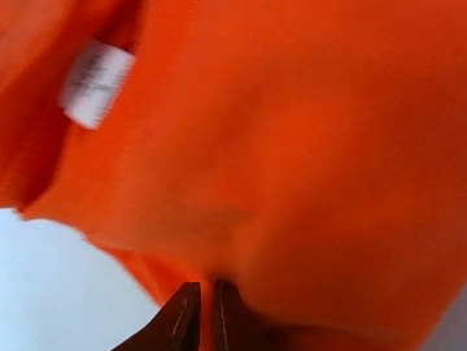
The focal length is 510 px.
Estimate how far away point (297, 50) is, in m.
0.104
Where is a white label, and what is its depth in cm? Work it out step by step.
Location: (100, 70)
Opposite edges: (74, 120), (112, 47)
Size in pixels = sqrt((112 - 74)^2 + (120 - 47)^2) = 82 px
Physical size ≈ 2.7 cm
Depth = focal length * physical size / size in pixels = 510 * 2.7 / 82 = 16.8 cm
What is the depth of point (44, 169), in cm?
17.8
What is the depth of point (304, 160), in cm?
11.0
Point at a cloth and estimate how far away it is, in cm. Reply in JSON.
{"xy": [350, 90], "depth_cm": 10.3}
